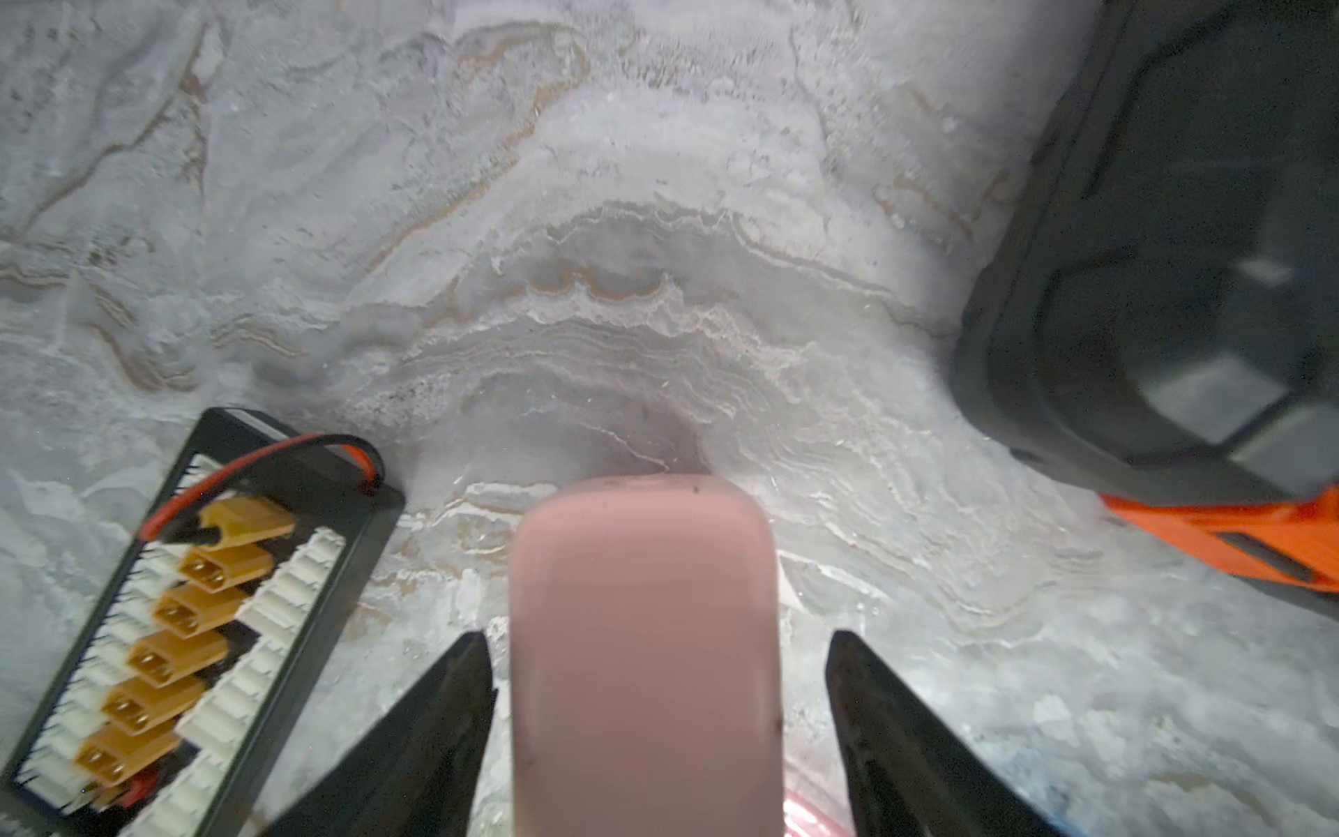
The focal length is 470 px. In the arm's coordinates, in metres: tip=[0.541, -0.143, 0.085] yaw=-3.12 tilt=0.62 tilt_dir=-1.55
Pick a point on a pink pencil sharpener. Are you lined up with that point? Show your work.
Pink pencil sharpener: at (646, 653)
Spot straight below the gripper: (661, 660)
Offset right in the picture ~ -0.003 m
Offset up in the picture ~ 0.005 m
Picture right, in the arm's axes = (cos(yaw), sin(yaw)) = (cos(-3.12), sin(-3.12)) = (-1.000, -0.022)
Picture up, in the arm's axes = (-sin(yaw), cos(yaw)) = (0.022, -1.000)
Move = offset right * picture right + offset up * picture up = -0.003 * (-1.000, -0.022) + 0.005 * (0.022, -1.000) = (0.003, -0.005) m
New position = tip + move = (0.541, -0.143) + (0.003, -0.005) = (0.544, -0.148) m
Distance to move = sqrt(0.003**2 + (-0.005)**2) = 0.006 m
Lined up (within 0.02 m)? 0.006 < 0.02, so yes
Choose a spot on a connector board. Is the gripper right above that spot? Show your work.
Connector board: at (182, 637)
Spot straight below the gripper: (661, 660)
Offset right in the picture ~ -0.145 m
Offset up in the picture ~ -0.010 m (measured in the arm's xy plane; from this camera angle, the point appears above the landing spot)
Picture right, in the arm's axes = (cos(yaw), sin(yaw)) = (cos(-3.12), sin(-3.12)) = (-1.000, -0.022)
Picture up, in the arm's axes = (-sin(yaw), cos(yaw)) = (0.022, -1.000)
Move = offset right * picture right + offset up * picture up = -0.145 * (-1.000, -0.022) + (-0.010) * (0.022, -1.000) = (0.145, 0.013) m
New position = tip + move = (0.541, -0.143) + (0.145, 0.013) = (0.686, -0.130) m
Distance to move = sqrt(0.145**2 + 0.013**2) = 0.146 m
Lined up (within 0.02 m)? 0.146 >= 0.02, so no
